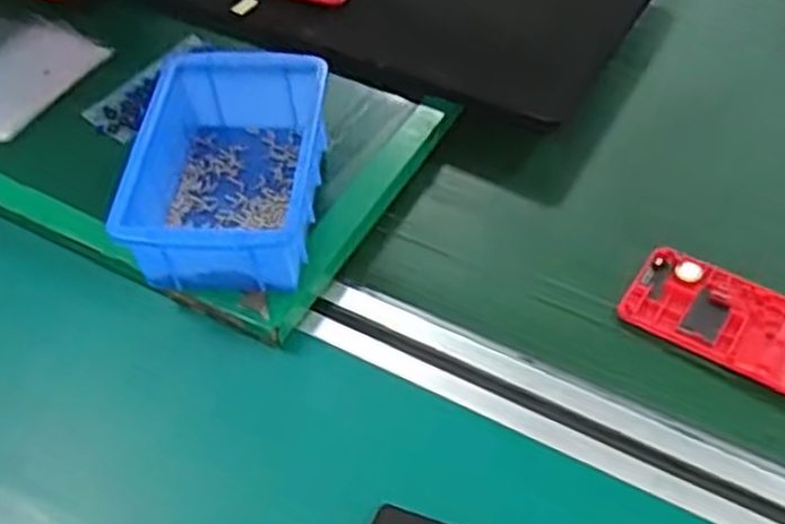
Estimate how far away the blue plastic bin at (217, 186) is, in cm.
48.7
